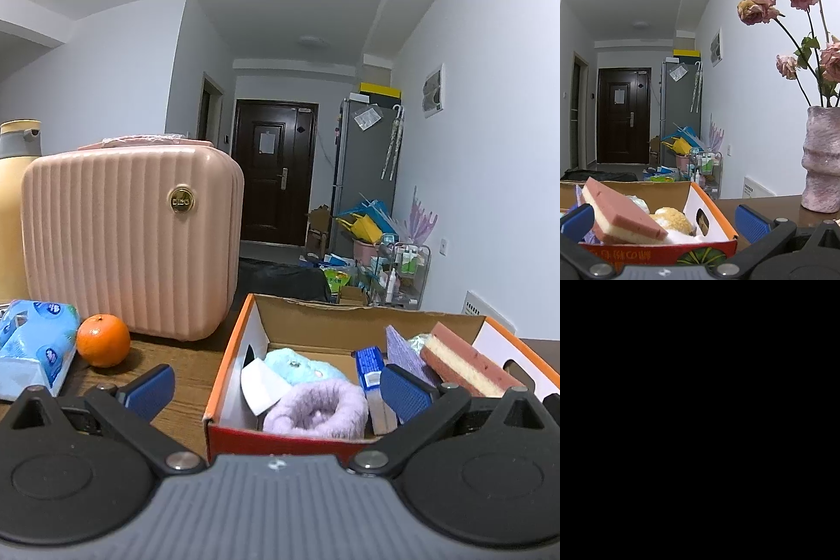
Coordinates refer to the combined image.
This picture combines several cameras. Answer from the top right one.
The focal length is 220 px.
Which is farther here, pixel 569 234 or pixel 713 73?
pixel 713 73

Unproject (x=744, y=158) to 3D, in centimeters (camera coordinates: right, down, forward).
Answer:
(31.5, 12.4, 151.2)

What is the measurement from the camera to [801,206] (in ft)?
1.573

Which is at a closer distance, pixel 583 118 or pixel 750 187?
pixel 750 187

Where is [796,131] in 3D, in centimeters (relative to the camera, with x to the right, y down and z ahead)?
(43.9, -4.2, 91.7)

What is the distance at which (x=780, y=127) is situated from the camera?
3.433 ft

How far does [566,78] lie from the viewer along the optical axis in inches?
105.12

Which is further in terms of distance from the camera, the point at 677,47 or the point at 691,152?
the point at 677,47

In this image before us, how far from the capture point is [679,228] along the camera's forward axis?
0.891 ft

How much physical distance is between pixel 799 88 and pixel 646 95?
4.005 meters

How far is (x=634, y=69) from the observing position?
4.369 m

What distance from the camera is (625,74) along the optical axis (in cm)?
435.0

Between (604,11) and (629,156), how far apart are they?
3.022 m

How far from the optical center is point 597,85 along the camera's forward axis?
4.240 metres

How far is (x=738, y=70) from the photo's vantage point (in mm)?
1617

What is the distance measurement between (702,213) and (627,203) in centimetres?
13.3

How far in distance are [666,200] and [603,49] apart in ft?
15.078
